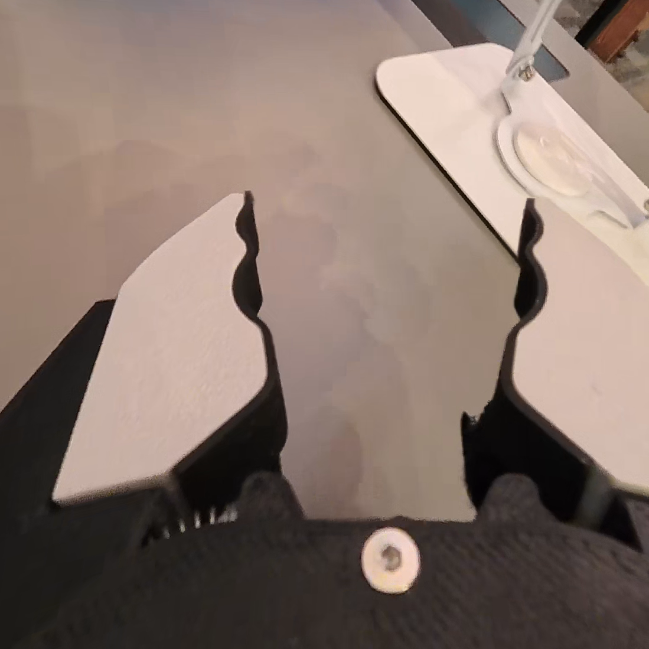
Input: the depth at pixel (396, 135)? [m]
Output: ~0.260m.
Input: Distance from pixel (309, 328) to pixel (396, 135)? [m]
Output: ~0.136m.
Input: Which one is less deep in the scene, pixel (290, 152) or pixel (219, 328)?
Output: Pixel (219, 328).
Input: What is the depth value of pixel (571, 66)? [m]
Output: ~0.370m.
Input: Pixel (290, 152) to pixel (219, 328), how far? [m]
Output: ~0.168m.
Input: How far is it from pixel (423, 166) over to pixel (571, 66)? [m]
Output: ~0.248m.
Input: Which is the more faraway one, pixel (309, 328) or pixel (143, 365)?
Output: Pixel (309, 328).
